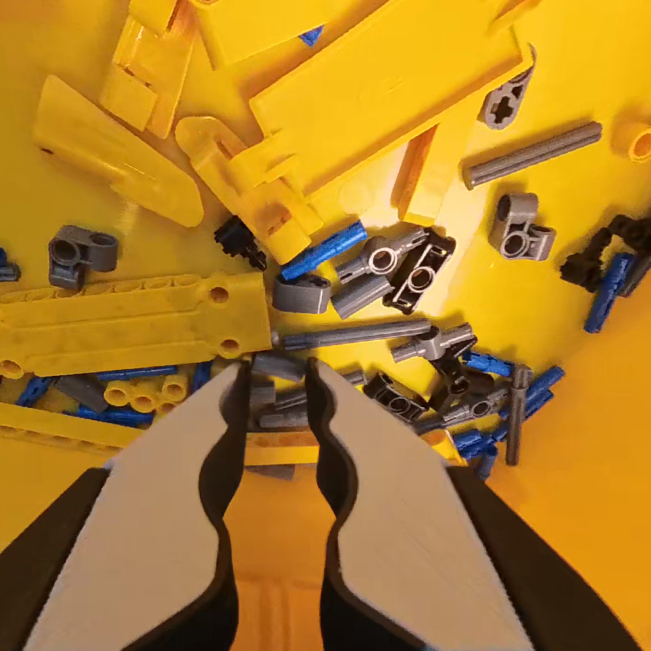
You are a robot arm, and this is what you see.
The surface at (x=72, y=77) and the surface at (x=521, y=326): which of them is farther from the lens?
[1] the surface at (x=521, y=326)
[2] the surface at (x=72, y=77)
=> [1] the surface at (x=521, y=326)
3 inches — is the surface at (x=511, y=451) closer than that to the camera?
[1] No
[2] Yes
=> [1] No
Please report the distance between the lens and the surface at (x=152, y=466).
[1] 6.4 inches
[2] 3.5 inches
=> [2] 3.5 inches
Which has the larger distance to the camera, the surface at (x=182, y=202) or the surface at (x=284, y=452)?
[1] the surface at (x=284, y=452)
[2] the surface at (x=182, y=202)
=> [1] the surface at (x=284, y=452)
